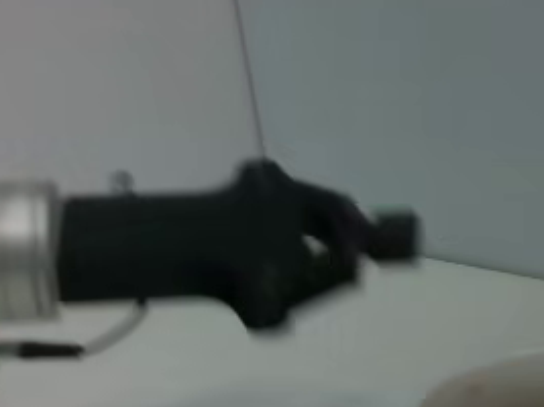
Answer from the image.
1. Find which of point (514, 149) and point (453, 401) lies farther from the camera. Tell me briefly.
Of point (514, 149) and point (453, 401), the one with the larger depth is point (514, 149).
2. Find which of point (253, 292) and point (149, 78) lies farther from the camera. Tell me briefly.
Of point (253, 292) and point (149, 78), the one with the larger depth is point (149, 78).
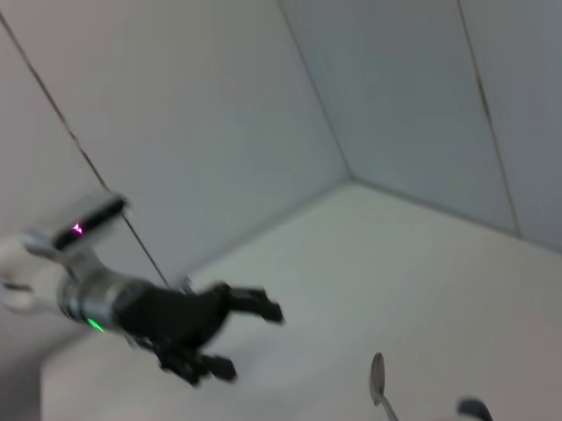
3. Find which of point (291, 194) and point (384, 258) lies farther from the camera. Tell me briefly.
Of point (291, 194) and point (384, 258), the one with the larger depth is point (291, 194).
4. Find which of point (409, 328) and point (423, 139) lies farther from the camera. Tell me briefly.
Of point (409, 328) and point (423, 139), the one with the larger depth is point (423, 139).
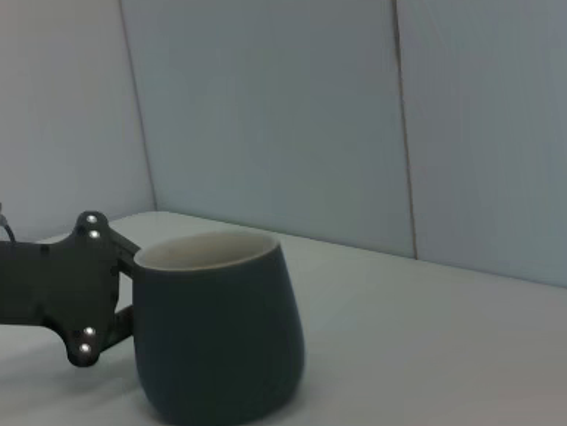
5. Find which of point (385, 222) and point (293, 381) lies farther from the camera. Tell me briefly.
Of point (385, 222) and point (293, 381), the one with the larger depth is point (385, 222).
6. Find which of point (319, 175) and point (196, 329) lies farther from the camera. Tell me briefly.
Of point (319, 175) and point (196, 329), the one with the larger depth is point (319, 175).
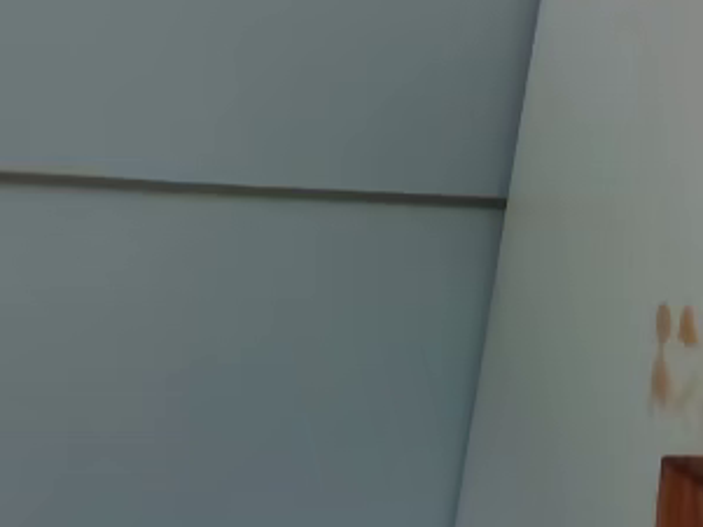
7. Find which of point (351, 299) and point (648, 150) lies farther from the camera. Tell me briefly.
Of point (351, 299) and point (648, 150), the one with the larger depth is point (351, 299).
8. Find which of point (276, 38) and point (629, 413) lies farther from the camera. Tell me briefly.
Of point (276, 38) and point (629, 413), the one with the larger depth is point (276, 38).
